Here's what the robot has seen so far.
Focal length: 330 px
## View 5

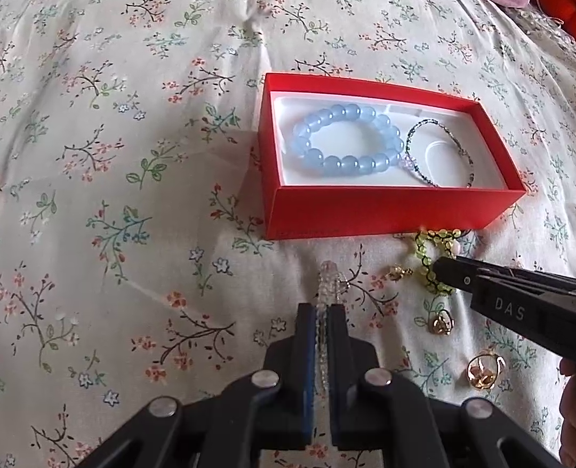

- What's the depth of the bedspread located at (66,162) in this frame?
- Roughly 20.1 cm.
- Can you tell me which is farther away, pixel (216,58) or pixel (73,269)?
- Pixel (216,58).
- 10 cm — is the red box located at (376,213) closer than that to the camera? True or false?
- False.
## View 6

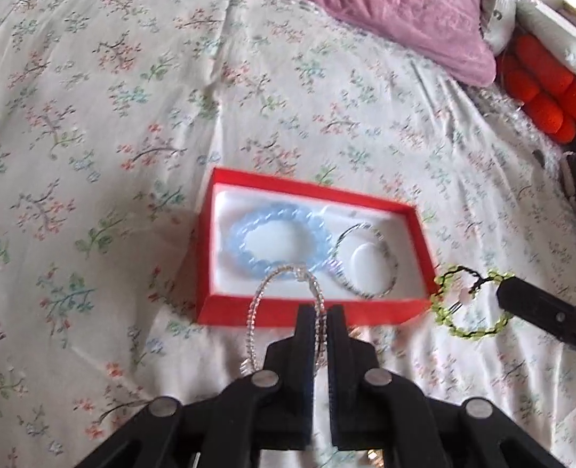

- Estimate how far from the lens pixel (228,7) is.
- Roughly 35.1 cm.
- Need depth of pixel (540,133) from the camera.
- Roughly 69.0 cm.
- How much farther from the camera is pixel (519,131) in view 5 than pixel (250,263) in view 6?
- 9.2 cm.
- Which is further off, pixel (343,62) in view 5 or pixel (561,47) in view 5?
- Pixel (561,47) in view 5.
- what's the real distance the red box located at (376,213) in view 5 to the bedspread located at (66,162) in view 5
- Roughly 22.4 cm.
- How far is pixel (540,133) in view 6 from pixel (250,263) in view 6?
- Roughly 92.1 cm.
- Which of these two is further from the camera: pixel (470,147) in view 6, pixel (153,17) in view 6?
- Pixel (470,147) in view 6.
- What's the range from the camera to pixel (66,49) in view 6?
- Roughly 26.4 cm.
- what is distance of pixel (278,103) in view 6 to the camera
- Roughly 33.8 cm.
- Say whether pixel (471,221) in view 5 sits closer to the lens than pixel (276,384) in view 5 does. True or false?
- False.
